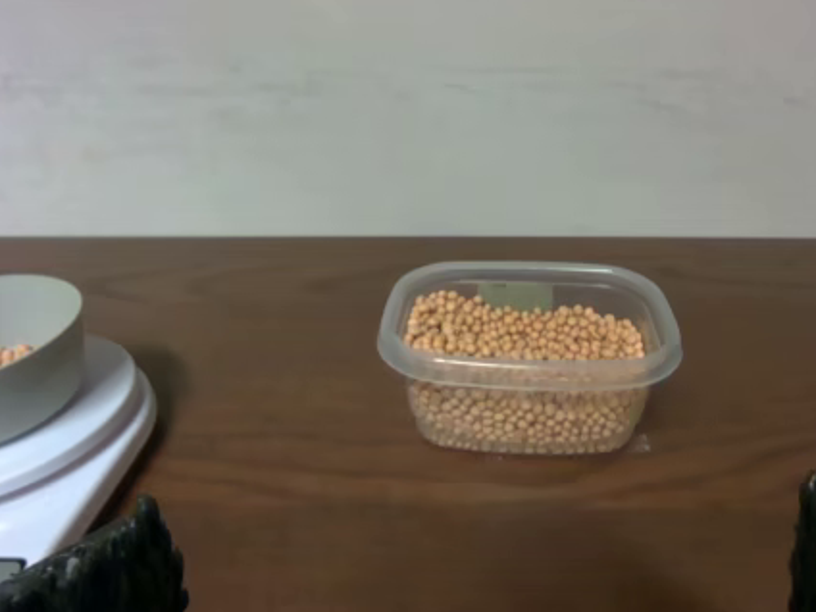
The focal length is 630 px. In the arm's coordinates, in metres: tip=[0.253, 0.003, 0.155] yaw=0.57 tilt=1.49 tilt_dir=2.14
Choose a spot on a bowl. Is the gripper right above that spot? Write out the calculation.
Bowl: at (16, 308)
Spot straight below the gripper: below the image
Gap right in the image ≈ -0.266 m
Gap up in the image ≈ 0.255 m
Image right, in the arm's axes = (cos(yaw), sin(yaw)) = (cos(0.57), sin(0.57)) = (0.842, 0.540)
Image up, in the arm's axes = (-sin(yaw), cos(yaw)) = (-0.540, 0.842)
Move = gap right × image right + gap up × image up = -0.266 × (0.842, 0.540) + 0.255 × (-0.540, 0.842) = (-0.362, 0.071) m
Target = tip + move = (0.253, 0.003) + (-0.362, 0.071) = (-0.109, 0.074) m
Length of the move = √((-0.362)² + 0.071²) = 0.369 m
Lined up (within 0.02 m)? 0.369 ≥ 0.02, so no
